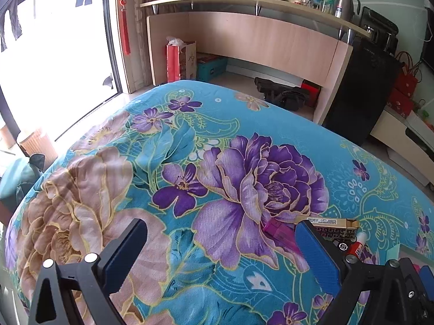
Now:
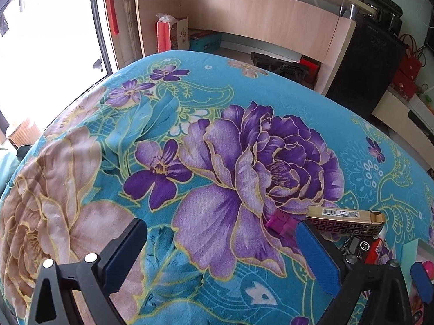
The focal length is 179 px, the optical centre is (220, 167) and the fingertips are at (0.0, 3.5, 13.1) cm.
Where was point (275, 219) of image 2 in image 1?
[270, 225]
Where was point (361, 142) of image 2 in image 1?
[347, 164]
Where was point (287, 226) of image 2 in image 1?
[279, 230]
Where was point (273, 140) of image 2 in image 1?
[270, 165]
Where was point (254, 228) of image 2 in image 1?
[254, 232]
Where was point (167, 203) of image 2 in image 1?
[188, 212]
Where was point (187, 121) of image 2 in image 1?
[202, 149]
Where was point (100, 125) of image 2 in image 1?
[129, 147]
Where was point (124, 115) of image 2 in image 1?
[149, 140]
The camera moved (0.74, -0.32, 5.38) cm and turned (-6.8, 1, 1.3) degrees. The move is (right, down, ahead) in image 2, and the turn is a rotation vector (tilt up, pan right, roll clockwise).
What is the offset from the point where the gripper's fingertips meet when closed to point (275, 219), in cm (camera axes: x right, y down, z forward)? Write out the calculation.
Same point in image 1: (270, 225)
Lens distortion: too large to triangulate
Depth by eye ~ 14.2 cm
Right of the camera ~ 4.7 cm
Down from the camera ~ 4.4 cm
Offset = (right, down, depth) - fingertips = (4.7, 4.4, 14.2) - (0.0, 3.5, 13.1) = (4.7, 0.9, 1.1) cm
Between the fingers? maybe
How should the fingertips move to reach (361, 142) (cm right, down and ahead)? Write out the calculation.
Same point in image 1: (347, 164)
Lens distortion: too large to triangulate
Depth by eye ~ 20.8 cm
Right of the camera ~ 21.7 cm
Down from the camera ~ -3.9 cm
Offset = (right, down, depth) - fingertips = (21.7, -3.9, 20.8) - (0.0, 3.5, 13.1) = (21.7, -7.4, 7.7) cm
Between the fingers? no
